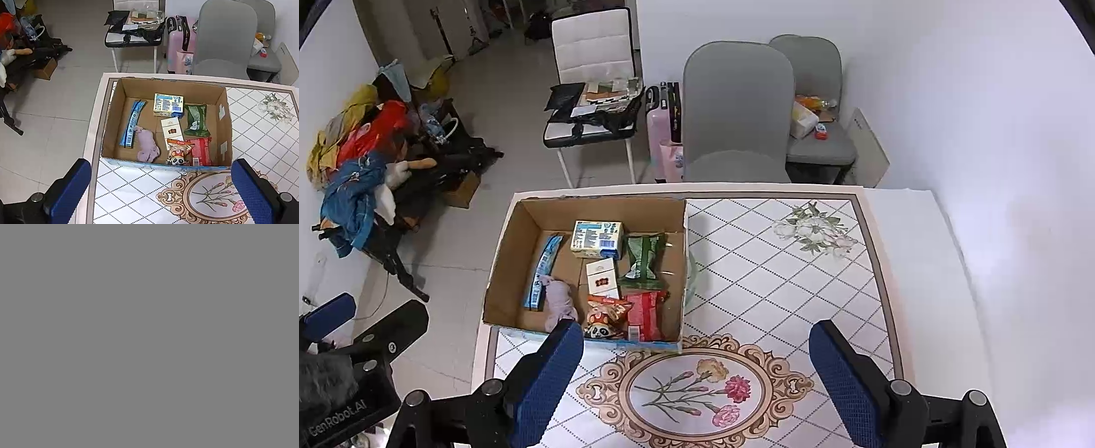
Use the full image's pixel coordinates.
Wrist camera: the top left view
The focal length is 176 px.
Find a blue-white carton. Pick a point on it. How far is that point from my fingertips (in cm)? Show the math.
Where the fingertips would meet: pixel (160, 154), depth: about 13.1 cm
Blue-white carton: pixel (168, 104), depth: about 55.8 cm
Ahead = object depth - fingertip depth = 55.8 - 13.1 = 42.7 cm
Right of the fingertips: about 2.5 cm
Down from the fingertips: about -4.8 cm
Straight-line distance = sqrt(ahead^2 + right^2 + down^2) = sqrt(42.7^2 + 2.5^2 + (-4.8)^2) = 43.0 cm
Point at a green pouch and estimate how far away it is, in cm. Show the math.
Position in the image: (195, 120)
Edges: (196, 105), (196, 136)
Size in the image = 136 - 105 = 31 px
Real size: about 10.1 cm
Depth = focal length * real size / size in the image = 176 * 10.1 / 31 = 57.3 cm
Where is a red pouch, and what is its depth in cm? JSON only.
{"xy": [198, 151], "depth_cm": 49.8}
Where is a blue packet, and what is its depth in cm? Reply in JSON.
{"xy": [132, 123], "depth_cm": 54.4}
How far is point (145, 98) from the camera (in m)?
0.609
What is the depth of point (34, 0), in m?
2.681
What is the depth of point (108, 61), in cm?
169.2
